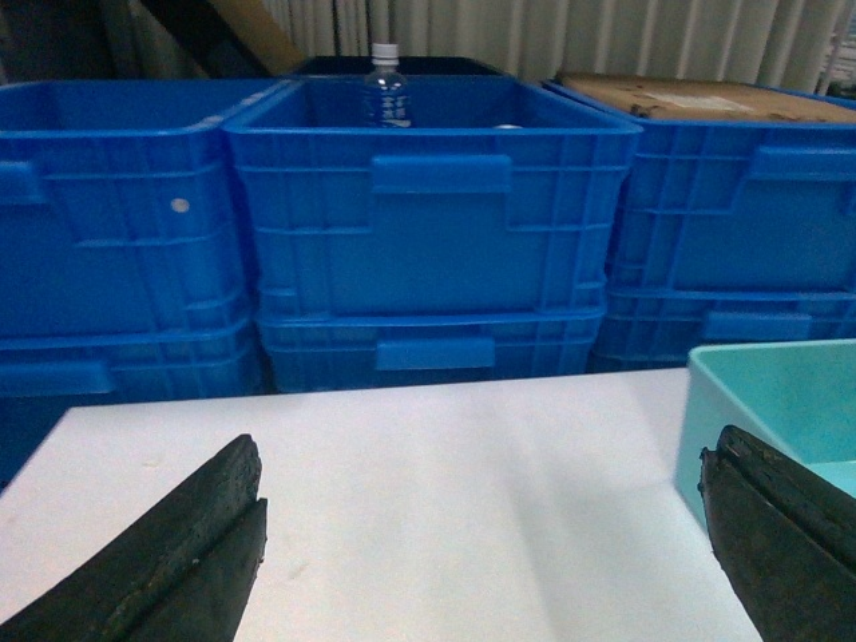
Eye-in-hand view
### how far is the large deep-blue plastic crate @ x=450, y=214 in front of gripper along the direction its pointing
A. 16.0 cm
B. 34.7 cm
B

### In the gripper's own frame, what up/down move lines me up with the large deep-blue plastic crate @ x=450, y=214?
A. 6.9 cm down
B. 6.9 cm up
A

